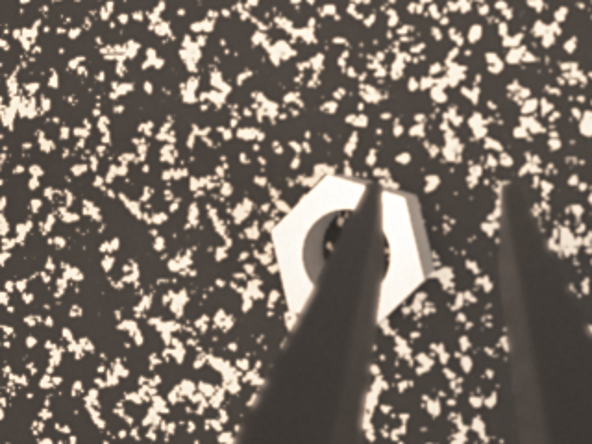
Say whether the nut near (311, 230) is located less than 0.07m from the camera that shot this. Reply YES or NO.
NO
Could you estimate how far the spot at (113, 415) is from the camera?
0.190m
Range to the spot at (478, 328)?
0.165m
